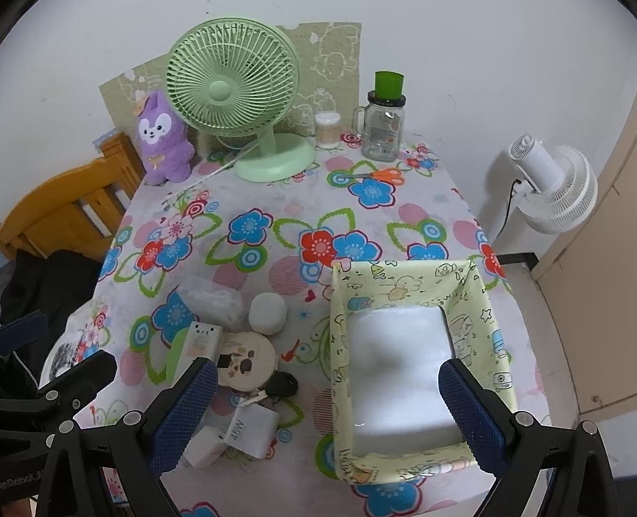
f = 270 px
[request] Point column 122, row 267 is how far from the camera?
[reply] 40.8 centimetres
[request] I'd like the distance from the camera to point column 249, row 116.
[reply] 36.4 centimetres
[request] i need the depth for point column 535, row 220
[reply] 55.4 centimetres
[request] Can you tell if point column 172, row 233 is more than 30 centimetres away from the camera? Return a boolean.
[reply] true
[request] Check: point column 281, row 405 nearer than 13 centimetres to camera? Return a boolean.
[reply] false
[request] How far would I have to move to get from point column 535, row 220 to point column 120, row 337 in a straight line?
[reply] 94.9 centimetres
